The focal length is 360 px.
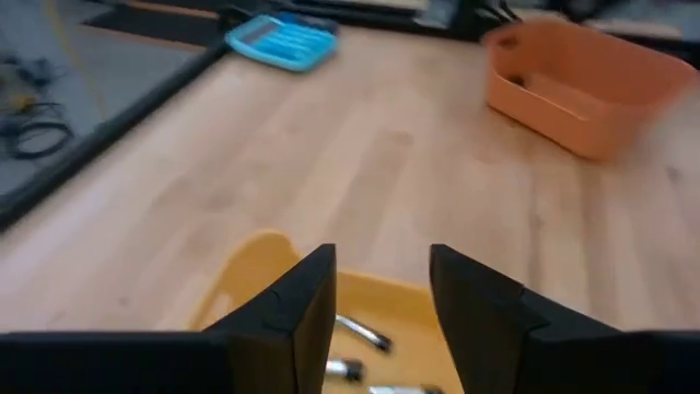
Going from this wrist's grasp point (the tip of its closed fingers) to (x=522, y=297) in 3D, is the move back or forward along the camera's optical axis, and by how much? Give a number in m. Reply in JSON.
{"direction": "back", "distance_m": 0.038}

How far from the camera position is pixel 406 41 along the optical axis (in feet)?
2.042

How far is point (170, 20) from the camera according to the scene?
9.088 feet

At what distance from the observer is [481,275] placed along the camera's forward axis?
0.084m

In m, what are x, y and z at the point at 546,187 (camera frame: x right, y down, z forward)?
(0.210, -0.014, 0.382)

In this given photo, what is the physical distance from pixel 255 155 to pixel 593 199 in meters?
0.376

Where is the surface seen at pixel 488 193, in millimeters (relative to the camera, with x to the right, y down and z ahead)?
(144, -8, 377)

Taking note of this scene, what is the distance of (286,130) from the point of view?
453 millimetres

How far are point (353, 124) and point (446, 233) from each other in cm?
19.9

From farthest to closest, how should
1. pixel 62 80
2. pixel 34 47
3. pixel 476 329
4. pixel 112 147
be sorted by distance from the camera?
pixel 34 47, pixel 62 80, pixel 112 147, pixel 476 329

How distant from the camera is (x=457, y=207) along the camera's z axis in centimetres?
36.4

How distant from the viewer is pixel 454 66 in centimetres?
56.1

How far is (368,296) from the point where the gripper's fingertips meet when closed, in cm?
18.0

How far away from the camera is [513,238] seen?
1.109 feet

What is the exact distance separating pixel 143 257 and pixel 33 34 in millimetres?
3398

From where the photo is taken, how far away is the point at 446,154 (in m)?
0.420

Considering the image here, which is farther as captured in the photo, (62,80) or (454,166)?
(62,80)

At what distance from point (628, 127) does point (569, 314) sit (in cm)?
41.3

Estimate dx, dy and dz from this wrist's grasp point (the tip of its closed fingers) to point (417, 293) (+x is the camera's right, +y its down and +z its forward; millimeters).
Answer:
(38, 51, 155)

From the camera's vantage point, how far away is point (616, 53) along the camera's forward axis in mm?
449

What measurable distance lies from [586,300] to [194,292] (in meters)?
0.333

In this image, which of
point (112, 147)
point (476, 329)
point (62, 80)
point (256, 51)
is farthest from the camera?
point (62, 80)

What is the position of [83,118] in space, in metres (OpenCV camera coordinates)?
(-1.459, -0.444, 1.900)

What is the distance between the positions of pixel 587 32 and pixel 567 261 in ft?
1.103

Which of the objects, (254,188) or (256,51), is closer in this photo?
(254,188)

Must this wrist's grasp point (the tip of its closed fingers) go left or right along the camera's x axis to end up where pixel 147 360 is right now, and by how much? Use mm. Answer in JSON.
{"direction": "left", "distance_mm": 30}

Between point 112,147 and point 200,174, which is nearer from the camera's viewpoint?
point 200,174
